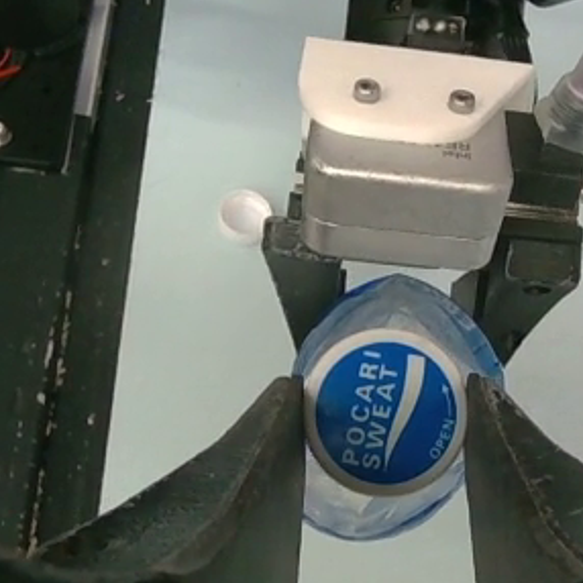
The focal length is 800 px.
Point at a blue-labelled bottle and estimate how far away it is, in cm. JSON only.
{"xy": [386, 363], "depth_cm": 13.4}
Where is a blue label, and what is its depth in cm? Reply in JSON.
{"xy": [386, 404], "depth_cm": 13.4}
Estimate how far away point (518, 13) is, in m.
0.240
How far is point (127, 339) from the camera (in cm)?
43.0
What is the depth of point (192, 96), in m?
0.505
